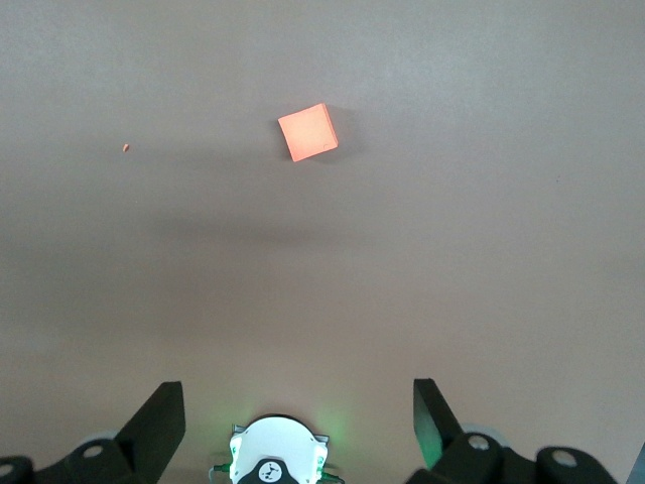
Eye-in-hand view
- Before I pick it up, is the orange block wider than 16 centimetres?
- No
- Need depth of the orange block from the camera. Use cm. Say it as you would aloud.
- Fifty-two centimetres
